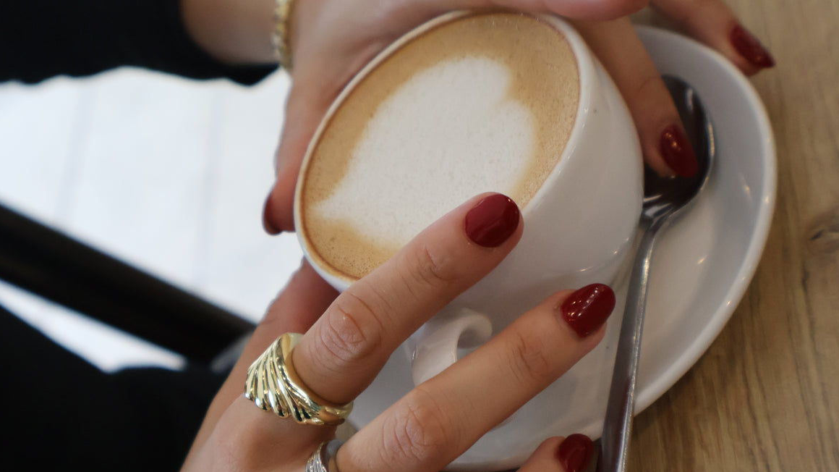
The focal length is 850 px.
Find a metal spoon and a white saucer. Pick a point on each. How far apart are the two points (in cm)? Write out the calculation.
Metal spoon: at (633, 313), depth ≈ 23.4 cm
White saucer: at (677, 273), depth ≈ 25.3 cm
Offset across the image ≈ 2.2 cm
Depth offset = 25.3 - 23.4 = 1.9 cm
Total distance = √(offset across the image² + depth offset²) = √(2.2² + 1.9²) = 2.9 cm
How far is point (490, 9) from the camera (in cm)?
25.7
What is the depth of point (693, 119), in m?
0.260
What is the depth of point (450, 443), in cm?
21.8
